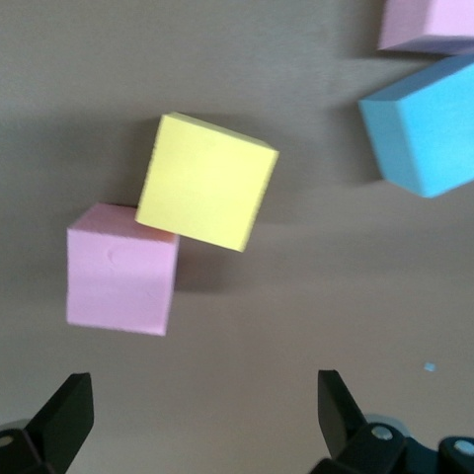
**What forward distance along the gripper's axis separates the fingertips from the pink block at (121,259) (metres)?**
Roughly 0.063 meters ahead of the tips.

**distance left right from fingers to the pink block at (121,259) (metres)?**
Looks like 0.051 meters to the left.

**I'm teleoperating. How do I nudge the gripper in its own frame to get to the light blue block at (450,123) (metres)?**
That's 0.131 meters to the right, 0.116 meters up and 0.054 meters forward.

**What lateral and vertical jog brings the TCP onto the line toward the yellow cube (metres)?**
That's 0.000 meters to the right and 0.090 meters up.

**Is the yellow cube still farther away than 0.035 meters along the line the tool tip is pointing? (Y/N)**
Y.

